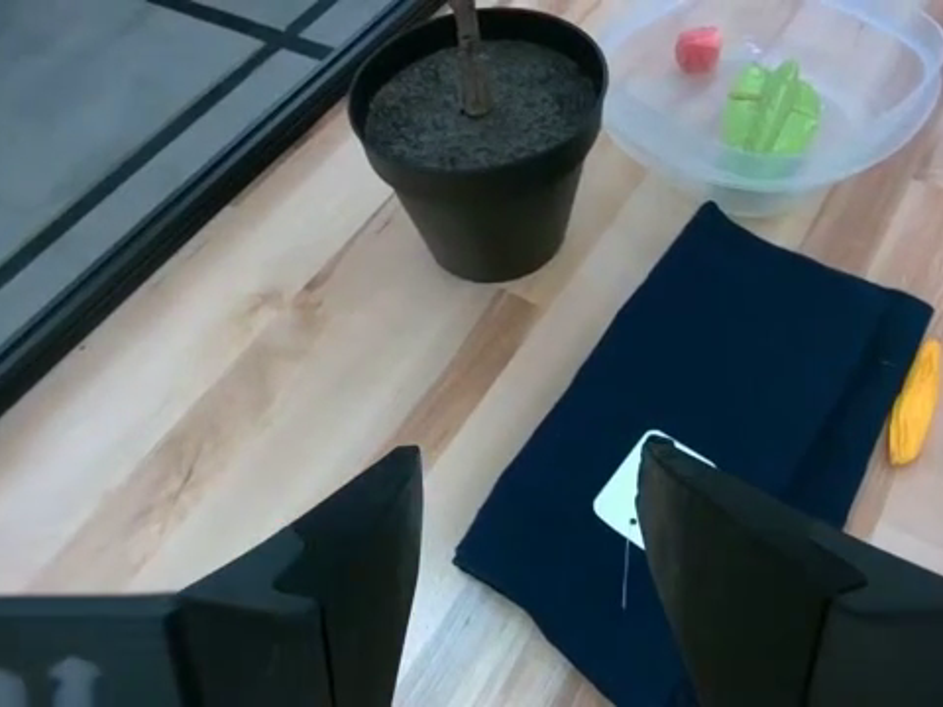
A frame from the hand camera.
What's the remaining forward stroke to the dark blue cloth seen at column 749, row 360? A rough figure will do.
0.19m
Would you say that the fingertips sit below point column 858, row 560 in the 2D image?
no
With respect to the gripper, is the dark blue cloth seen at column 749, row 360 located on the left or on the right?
right
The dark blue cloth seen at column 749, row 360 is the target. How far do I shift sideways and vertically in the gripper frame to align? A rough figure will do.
right by 0.12m; down by 0.05m
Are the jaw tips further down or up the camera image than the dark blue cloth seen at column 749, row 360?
down
